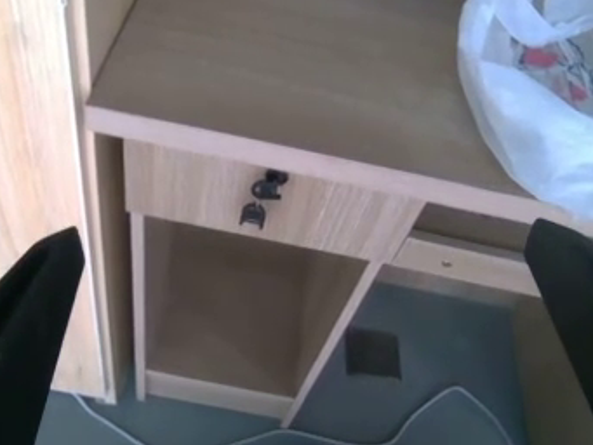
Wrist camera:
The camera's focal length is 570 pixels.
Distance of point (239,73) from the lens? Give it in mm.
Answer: 565
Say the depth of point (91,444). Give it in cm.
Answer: 96.0
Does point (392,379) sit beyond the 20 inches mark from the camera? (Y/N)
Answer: Y
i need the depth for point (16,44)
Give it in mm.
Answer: 450
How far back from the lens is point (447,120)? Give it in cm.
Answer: 59.2
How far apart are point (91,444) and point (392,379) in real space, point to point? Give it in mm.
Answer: 603
